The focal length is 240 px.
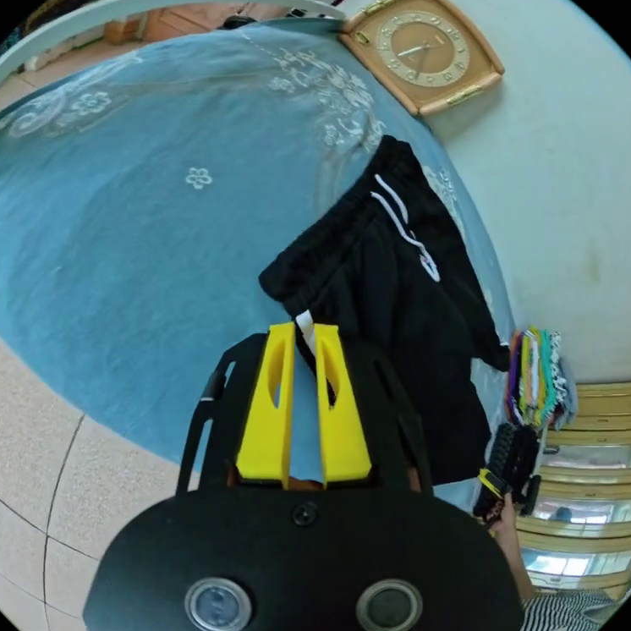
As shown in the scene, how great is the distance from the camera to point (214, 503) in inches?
1.70

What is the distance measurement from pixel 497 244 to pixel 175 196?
3.502 feet

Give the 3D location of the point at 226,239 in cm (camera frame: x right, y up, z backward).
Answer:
(-7.0, 6.1, -17.8)

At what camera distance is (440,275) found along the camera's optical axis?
39.4 cm

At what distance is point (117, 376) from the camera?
0.119 m

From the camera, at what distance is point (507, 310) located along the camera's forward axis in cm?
88.4

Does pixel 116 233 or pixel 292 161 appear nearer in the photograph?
pixel 116 233

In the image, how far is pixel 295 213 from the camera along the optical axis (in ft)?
0.739

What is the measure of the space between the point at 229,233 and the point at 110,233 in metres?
0.092

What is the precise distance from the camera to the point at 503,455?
606 mm

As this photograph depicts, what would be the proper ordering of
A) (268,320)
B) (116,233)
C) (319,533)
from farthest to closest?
(268,320)
(116,233)
(319,533)

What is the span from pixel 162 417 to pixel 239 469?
11.8 cm

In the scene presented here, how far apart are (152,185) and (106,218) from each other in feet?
0.144

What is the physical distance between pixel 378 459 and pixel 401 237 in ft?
1.095

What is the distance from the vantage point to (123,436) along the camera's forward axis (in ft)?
0.396

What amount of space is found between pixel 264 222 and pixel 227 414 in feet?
0.575

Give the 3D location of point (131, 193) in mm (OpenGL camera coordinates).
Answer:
(-134, 94, -132)

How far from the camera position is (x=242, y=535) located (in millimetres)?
37

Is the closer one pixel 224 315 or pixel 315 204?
pixel 224 315

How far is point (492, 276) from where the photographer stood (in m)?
0.718

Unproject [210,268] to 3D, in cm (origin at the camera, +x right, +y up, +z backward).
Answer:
(-7.9, 3.6, -16.7)

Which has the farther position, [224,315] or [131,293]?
[224,315]

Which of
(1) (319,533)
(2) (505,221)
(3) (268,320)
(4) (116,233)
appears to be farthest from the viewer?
(2) (505,221)
